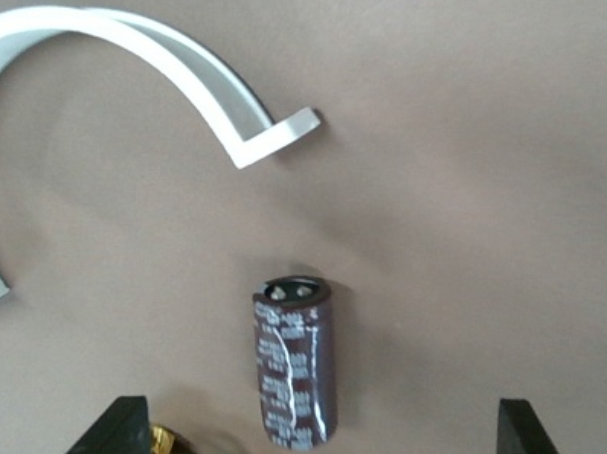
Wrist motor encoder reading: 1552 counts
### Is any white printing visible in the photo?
Yes, white printing is visible on the dark cylindrical object.

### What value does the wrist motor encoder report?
The wrist motor encoder reports 1552 counts.

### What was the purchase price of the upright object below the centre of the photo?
The photo cannot show that.

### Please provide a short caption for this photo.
Capacitor and curved piece on brown surface

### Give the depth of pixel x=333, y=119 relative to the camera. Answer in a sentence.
I'd say 8.4 inches.

